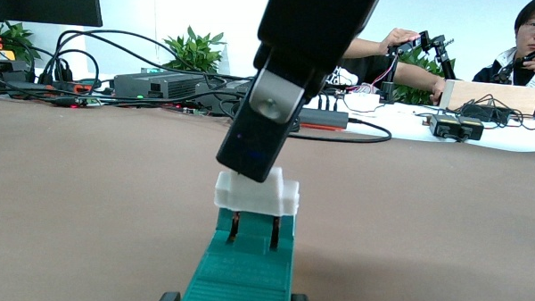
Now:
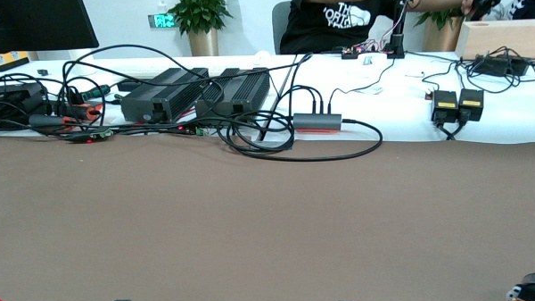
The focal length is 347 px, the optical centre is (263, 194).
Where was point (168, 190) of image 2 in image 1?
[163, 141]
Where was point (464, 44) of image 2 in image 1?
[449, 96]
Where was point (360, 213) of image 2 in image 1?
[384, 174]
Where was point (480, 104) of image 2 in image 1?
[480, 124]
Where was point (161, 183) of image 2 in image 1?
[154, 136]
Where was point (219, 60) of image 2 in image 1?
hidden
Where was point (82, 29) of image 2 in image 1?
[88, 5]
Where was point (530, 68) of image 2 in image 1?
[512, 117]
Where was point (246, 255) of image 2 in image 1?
hidden
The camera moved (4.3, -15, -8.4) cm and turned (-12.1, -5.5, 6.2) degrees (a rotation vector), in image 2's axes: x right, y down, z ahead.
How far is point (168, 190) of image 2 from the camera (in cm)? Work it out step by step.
Match in image 1: (163, 141)
Lens distortion: small
Corrected for the turn = (163, 141) rotated by (12.1, 5.5, -6.2) degrees = (185, 75)
Shift in y = 75 − 190 = -115 px
Pixels from centre = 75 − 194 = -119 px
Depth = (focal length × move down − pixels from centre × move ahead) ÷ shift = (347 × (-15) − (-119) × (-8.4)) ÷ (-115) = (-5205 − 999.6) ÷ (-115) = -6204.6 ÷ (-115) = 54.0 cm
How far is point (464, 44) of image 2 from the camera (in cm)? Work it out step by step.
Match in image 1: (449, 96)
Lens distortion: small
Corrected for the turn = (449, 96) rotated by (12.1, 5.5, -6.2) degrees = (498, -24)
Shift in y = -24 − 44 = -68 px
Pixels from centre = -24 − 194 = -218 px
Depth = (focal length × move down − pixels from centre × move ahead) ÷ shift = (347 × (-15) − (-218) × (-8.4)) ÷ (-68) = (-5205 − 1831.2) ÷ (-68) = -7036.2 ÷ (-68) = 103.5 cm
